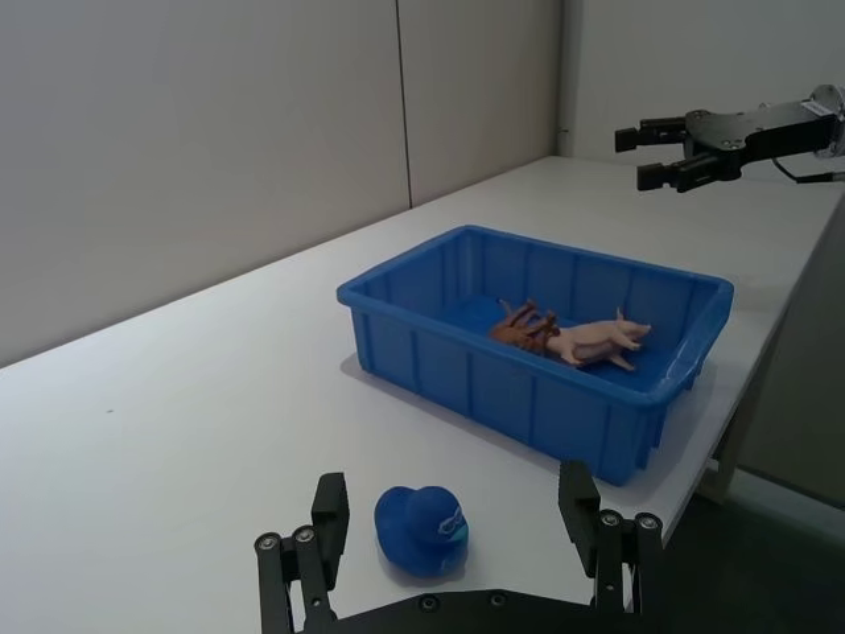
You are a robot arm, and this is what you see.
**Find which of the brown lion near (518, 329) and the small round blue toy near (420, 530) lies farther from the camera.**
the brown lion

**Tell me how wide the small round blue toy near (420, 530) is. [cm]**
4.6 centimeters

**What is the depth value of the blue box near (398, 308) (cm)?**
35.7 centimeters

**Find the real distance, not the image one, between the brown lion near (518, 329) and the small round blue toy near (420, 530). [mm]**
184 millimeters

